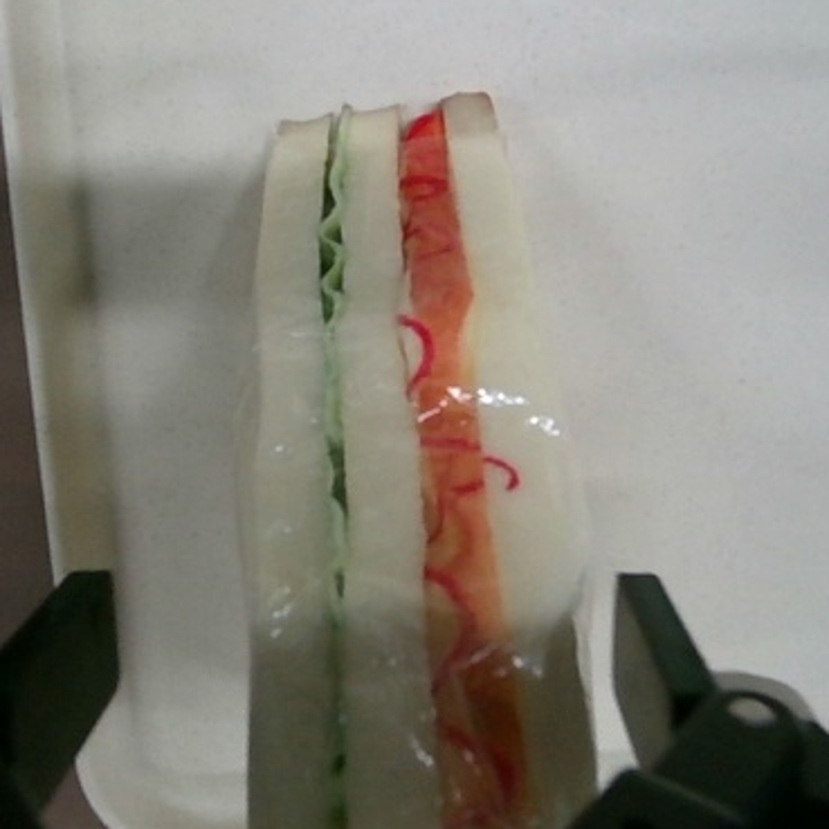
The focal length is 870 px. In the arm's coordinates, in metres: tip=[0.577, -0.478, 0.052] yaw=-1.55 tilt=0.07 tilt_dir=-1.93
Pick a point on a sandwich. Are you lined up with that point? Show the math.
Sandwich: at (398, 502)
Spot straight below the gripper: (372, 587)
Error right in the image ~ 0.005 m
Error up in the image ~ 0.028 m
Image right, in the arm's axes = (cos(yaw), sin(yaw)) = (cos(-1.55), sin(-1.55)) = (0.021, -1.000)
Image up, in the arm's axes = (-sin(yaw), cos(yaw)) = (1.000, 0.021)
Move = error right * image right + error up * image up = 0.005 * (0.021, -1.000) + 0.028 * (1.000, 0.021) = (0.028, -0.004) m
Goal = tip + move = (0.577, -0.478) + (0.028, -0.004) = (0.605, -0.482) m
Distance to move = sqrt(0.028**2 + (-0.004)**2) = 0.028 m
Lined up (within 0.02 m)? 0.028 >= 0.02, so no
